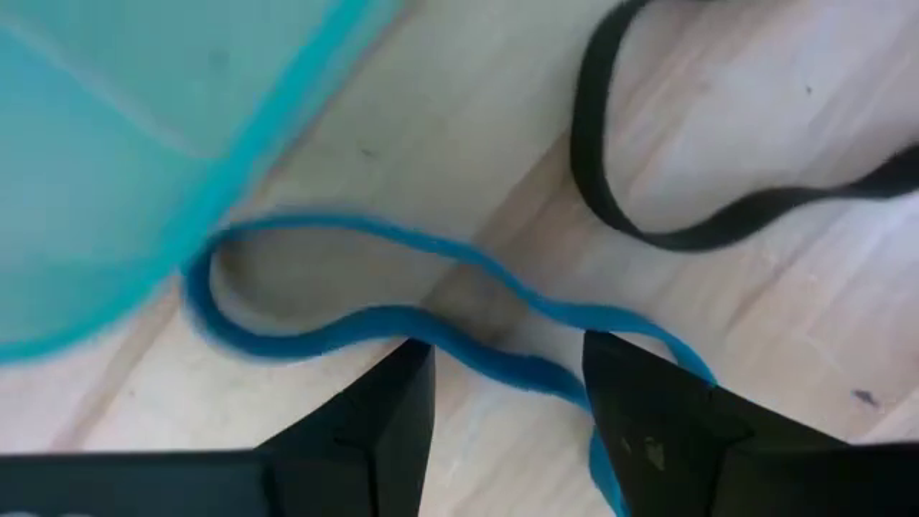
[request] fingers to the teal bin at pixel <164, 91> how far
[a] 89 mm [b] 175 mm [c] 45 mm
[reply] a
